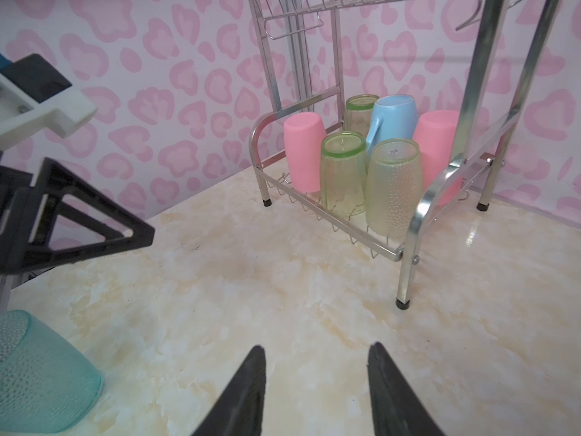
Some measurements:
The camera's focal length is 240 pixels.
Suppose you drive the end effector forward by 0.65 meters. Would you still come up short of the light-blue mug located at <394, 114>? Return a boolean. False
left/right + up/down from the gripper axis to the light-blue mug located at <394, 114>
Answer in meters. 0.123 to the right and 0.055 up
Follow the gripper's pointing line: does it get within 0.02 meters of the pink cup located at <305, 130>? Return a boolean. False
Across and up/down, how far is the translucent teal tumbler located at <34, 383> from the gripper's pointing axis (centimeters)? 24.7 to the left and 13.1 down
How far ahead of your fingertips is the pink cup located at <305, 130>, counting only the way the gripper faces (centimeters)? 31.3
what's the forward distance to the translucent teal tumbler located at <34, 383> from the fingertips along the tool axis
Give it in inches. 2.8
